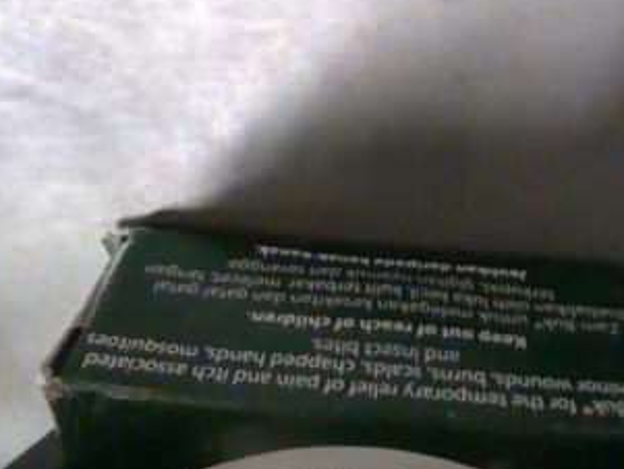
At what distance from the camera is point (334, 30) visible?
62mm

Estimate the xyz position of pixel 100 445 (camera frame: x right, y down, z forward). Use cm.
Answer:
(-2.0, 2.0, 6.8)

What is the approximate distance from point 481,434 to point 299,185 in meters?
0.032

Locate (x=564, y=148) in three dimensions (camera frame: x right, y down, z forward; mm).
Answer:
(26, -9, 67)

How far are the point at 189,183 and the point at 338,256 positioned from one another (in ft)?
0.060

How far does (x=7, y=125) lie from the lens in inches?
2.91

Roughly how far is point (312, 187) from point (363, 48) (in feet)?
0.057

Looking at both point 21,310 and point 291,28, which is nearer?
point 291,28

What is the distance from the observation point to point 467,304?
0.072m

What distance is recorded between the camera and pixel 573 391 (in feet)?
0.209

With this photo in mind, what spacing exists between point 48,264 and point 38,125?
2.0 cm

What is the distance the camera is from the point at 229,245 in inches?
3.05

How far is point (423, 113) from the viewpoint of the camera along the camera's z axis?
0.066 metres

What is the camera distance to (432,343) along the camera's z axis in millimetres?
68

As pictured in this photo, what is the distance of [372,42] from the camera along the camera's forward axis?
0.205 feet

